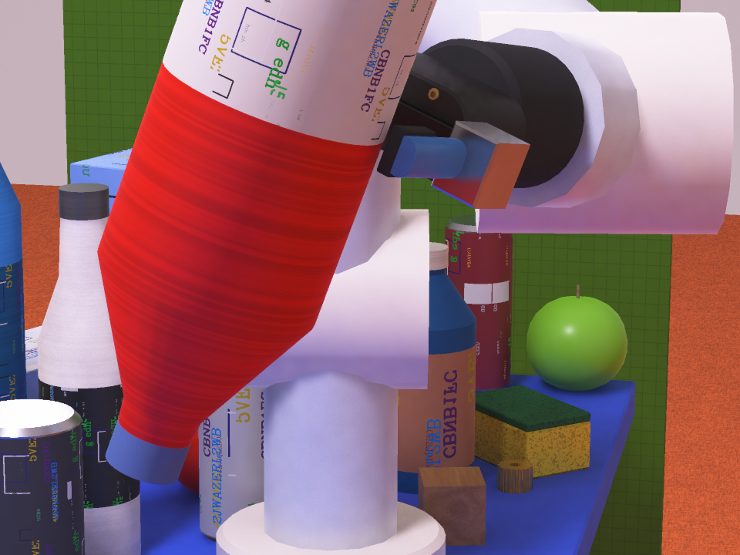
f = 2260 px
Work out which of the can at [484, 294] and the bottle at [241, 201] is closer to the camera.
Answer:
the bottle
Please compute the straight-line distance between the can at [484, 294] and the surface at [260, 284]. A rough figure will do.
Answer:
3 ft
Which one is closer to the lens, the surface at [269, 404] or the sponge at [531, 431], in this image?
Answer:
the surface at [269, 404]
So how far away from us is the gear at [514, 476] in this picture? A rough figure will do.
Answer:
5 ft
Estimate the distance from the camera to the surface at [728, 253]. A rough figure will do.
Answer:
18 ft
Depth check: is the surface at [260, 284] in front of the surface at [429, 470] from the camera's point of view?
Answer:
yes
